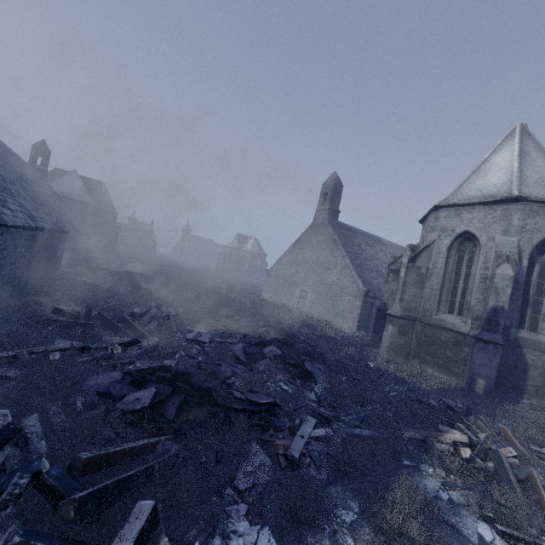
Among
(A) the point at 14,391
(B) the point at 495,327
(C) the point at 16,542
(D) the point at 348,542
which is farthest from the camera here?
(B) the point at 495,327

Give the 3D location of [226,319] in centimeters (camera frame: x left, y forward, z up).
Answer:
(250, 1495, -259)

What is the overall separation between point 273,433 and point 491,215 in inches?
454

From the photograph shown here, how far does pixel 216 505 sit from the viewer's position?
3.20 metres

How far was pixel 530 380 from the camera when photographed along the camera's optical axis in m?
9.77

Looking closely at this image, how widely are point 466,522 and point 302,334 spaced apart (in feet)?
33.4

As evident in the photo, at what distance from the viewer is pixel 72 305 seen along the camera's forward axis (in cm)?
946

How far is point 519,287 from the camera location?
32.7 ft

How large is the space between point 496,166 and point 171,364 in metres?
15.0

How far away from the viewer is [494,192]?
1090 centimetres

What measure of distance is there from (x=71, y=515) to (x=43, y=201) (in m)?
23.0

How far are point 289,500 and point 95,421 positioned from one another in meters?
2.89

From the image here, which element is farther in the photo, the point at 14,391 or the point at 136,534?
the point at 14,391

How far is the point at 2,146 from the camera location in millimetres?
22250

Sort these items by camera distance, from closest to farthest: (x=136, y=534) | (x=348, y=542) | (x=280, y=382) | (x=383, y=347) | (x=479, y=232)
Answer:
(x=136, y=534)
(x=348, y=542)
(x=280, y=382)
(x=479, y=232)
(x=383, y=347)

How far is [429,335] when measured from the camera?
38.2ft

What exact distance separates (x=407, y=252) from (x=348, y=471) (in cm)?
1022

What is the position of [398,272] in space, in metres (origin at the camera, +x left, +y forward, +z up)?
(-7.01, 15.22, -0.02)

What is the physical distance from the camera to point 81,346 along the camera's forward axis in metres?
6.31

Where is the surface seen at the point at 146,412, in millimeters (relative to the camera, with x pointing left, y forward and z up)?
(2012, 4336, -2229)

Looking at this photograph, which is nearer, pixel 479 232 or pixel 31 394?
pixel 31 394

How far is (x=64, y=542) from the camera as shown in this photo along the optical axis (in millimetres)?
2232

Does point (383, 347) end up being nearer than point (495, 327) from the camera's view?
No
